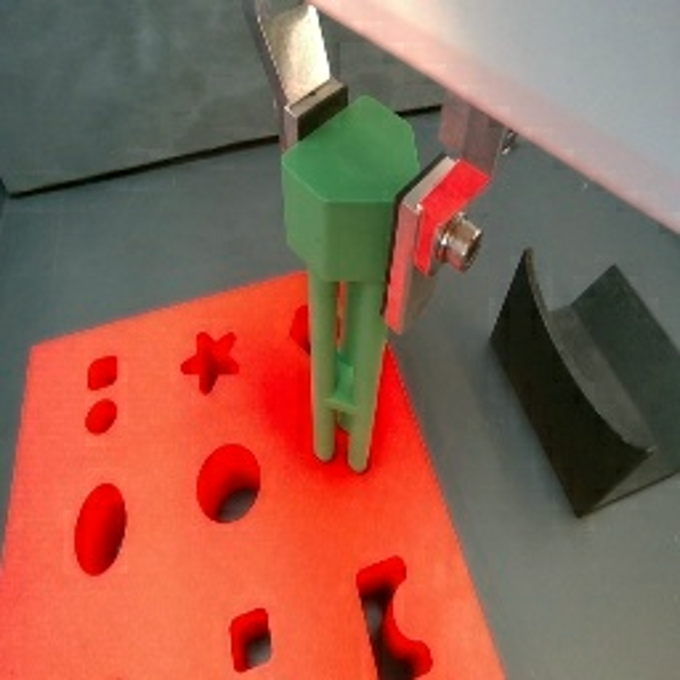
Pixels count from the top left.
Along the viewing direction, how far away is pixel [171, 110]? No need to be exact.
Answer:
425 millimetres
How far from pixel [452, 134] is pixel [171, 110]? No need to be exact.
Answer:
399 millimetres
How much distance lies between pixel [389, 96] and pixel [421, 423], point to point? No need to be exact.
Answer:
305 millimetres
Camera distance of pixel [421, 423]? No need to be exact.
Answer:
301 millimetres
